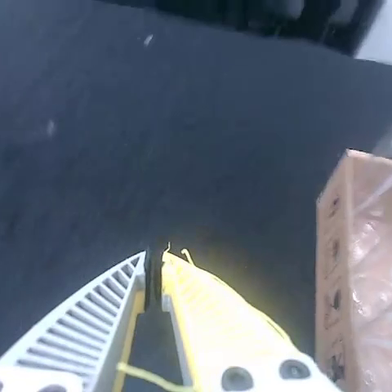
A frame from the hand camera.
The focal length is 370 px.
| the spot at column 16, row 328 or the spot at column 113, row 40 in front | The spot at column 16, row 328 |
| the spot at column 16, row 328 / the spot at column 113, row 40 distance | 36 cm |
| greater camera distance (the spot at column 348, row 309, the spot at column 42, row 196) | The spot at column 42, row 196 |
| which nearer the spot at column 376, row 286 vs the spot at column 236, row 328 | The spot at column 236, row 328 |
